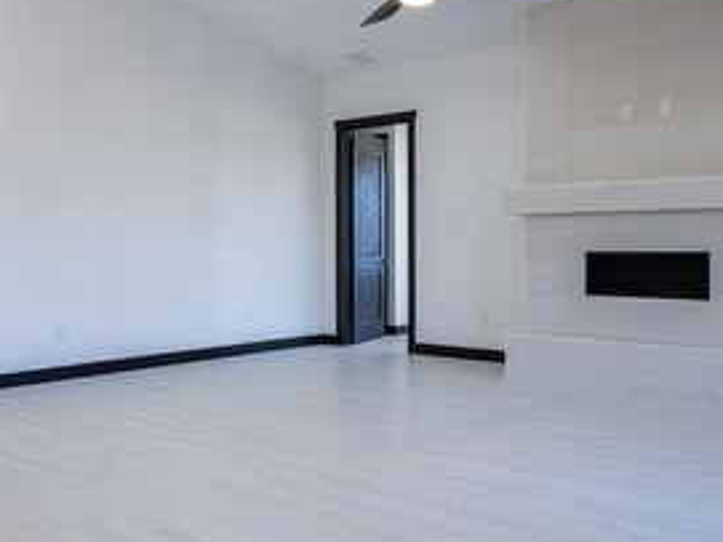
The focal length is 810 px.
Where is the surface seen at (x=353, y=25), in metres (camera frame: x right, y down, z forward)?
(-0.07, -2.42, 7.97)

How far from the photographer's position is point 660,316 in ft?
21.1

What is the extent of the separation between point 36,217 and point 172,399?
2.05 meters

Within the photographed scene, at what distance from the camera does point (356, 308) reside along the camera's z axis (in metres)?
9.69

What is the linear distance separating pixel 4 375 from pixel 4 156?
6.00ft

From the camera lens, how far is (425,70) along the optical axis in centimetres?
862

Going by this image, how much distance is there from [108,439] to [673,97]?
486 centimetres

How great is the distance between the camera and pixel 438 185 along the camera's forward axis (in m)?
8.60

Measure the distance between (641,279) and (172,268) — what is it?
442cm

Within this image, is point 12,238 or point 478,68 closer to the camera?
point 12,238

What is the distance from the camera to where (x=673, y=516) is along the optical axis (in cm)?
366

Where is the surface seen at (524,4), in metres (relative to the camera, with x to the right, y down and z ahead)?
(1.44, -2.35, 7.07)

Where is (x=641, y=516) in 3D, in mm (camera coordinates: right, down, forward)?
(1266, 1104, 3668)

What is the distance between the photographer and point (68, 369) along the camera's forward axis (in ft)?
24.0

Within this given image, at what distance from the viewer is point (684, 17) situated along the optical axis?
624cm

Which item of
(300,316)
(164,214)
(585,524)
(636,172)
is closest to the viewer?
(585,524)

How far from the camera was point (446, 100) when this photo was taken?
8.46m

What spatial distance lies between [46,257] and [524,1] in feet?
15.5

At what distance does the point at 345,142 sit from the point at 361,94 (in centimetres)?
62

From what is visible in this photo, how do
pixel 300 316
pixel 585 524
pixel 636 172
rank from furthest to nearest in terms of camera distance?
1. pixel 300 316
2. pixel 636 172
3. pixel 585 524

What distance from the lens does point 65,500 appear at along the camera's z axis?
400cm

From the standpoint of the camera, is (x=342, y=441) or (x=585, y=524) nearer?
(x=585, y=524)
